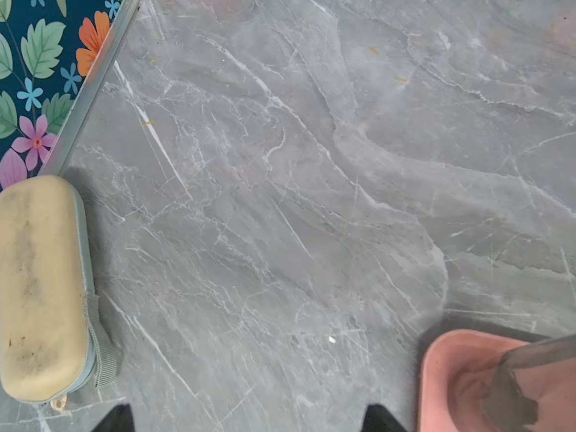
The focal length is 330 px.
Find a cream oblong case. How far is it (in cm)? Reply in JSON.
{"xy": [54, 346], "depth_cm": 24.6}
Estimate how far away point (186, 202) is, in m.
0.33
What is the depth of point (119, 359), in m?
0.28
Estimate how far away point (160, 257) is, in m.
0.31
